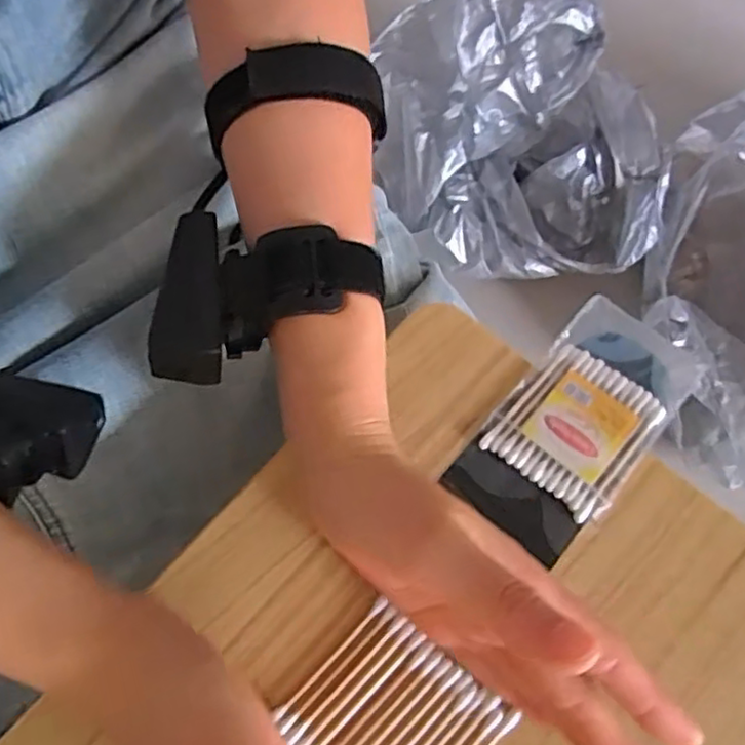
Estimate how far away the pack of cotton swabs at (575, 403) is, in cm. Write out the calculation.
Edges: (650, 328), (530, 481)
Actual size ≈ 9.4 cm
Size in pixels = √((650 − 530)² + (481 − 328)²) = 194 px
Focal length ≈ 690 px
Depth = focal length × actual size / size in pixels = 690 × 9.4 / 194 = 33.4 cm
